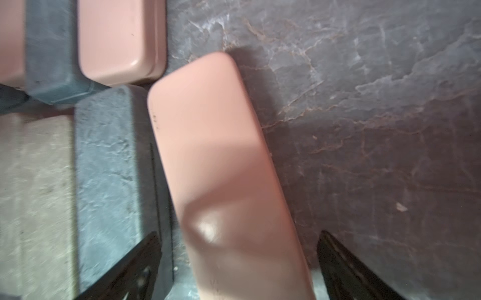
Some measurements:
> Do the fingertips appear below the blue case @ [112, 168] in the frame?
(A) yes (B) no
A
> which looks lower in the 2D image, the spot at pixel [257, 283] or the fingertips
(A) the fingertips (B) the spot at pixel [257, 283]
B
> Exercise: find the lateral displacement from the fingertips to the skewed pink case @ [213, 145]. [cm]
left 1.6 cm
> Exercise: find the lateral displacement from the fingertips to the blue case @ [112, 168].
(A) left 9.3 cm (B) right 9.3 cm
A
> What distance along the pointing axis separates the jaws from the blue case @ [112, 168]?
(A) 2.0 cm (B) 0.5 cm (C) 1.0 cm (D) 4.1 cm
D
